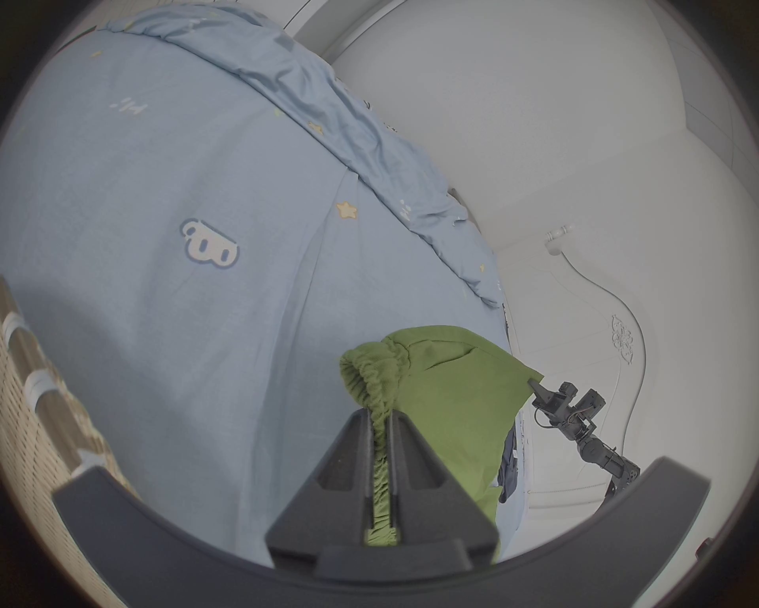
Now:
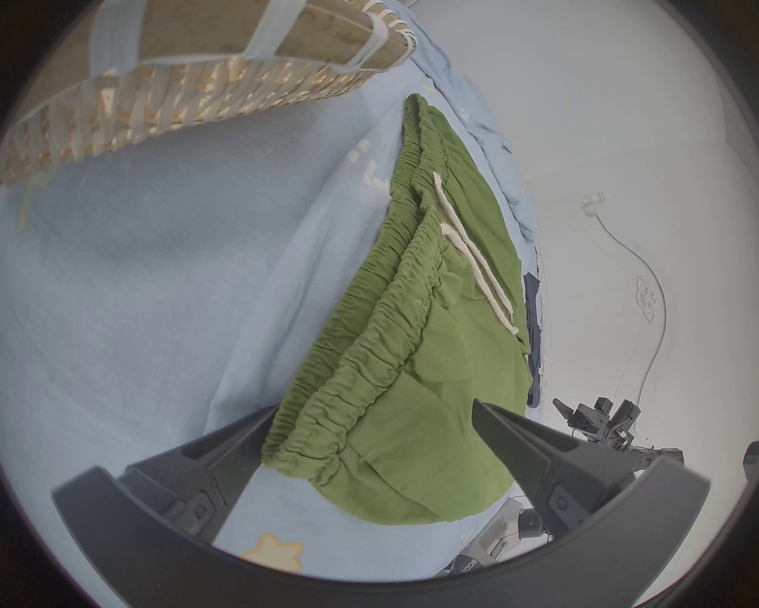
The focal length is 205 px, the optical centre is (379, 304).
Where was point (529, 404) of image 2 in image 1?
[502, 500]
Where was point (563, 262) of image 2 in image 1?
[532, 311]
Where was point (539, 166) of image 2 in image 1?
[495, 202]
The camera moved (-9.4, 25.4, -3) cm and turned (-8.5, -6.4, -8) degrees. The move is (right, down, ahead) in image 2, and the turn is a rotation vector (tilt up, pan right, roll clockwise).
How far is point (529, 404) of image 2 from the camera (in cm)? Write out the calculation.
In image 1: (502, 500)
Lens distortion: too large to triangulate
Estimated depth ≈ 43.6 cm
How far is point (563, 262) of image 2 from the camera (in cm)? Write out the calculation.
In image 1: (532, 311)
Lens distortion: too large to triangulate
Estimated depth ≈ 87.0 cm
